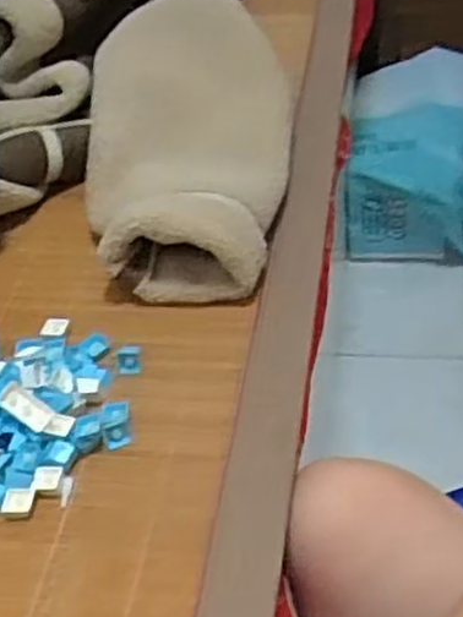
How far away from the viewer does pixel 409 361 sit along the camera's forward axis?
129.1 cm

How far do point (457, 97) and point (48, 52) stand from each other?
0.822 m

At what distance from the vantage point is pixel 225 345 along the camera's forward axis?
66.3 cm

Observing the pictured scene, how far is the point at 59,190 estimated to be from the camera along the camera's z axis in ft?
2.803

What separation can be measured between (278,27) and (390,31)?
1.970 feet

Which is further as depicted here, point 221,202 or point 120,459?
point 221,202

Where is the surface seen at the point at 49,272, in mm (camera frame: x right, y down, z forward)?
(-157, -30, 758)

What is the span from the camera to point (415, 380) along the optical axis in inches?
50.95

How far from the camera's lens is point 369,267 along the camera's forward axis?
4.772 feet

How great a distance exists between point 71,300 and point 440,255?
0.865m

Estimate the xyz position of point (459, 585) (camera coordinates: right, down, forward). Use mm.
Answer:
(146, 178, 524)

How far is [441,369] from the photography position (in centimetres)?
129.2

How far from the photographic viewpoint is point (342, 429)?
1294mm

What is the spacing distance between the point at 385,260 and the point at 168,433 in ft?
3.040

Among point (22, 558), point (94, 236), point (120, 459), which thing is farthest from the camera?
point (94, 236)

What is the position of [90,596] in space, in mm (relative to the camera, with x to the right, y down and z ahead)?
(-85, 173, 505)

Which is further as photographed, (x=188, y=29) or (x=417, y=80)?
(x=417, y=80)

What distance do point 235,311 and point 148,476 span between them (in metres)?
0.168

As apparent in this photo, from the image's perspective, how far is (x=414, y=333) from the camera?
1328mm

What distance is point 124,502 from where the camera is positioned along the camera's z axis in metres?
0.564

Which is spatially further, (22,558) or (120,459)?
(120,459)

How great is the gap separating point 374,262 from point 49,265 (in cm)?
80.6

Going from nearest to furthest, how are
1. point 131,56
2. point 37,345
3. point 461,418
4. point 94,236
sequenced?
point 37,345 < point 94,236 < point 131,56 < point 461,418
